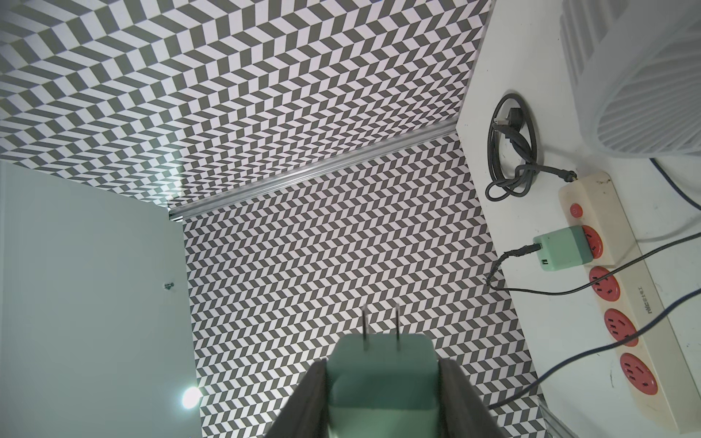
Tell me the distance from the viewpoint to the cream power strip at (625, 303). No need to be exact.
Answer: The cream power strip at (625, 303) sits about 0.25 m away.
depth of the spot at (519, 306)
No need to be exact.
Answer: 0.56 m from the camera.
distance from the spot at (78, 211) to the cream power strip at (625, 303)? No need to be exact.
Answer: 0.94 m or so.
Which one is more in the foreground, the spot at (122, 95) or the spot at (78, 211)?
Answer: The spot at (122, 95) sits closer.
Distance from the spot at (580, 237) to the spot at (389, 248)? No need to be exact.
Answer: 0.45 m or so.
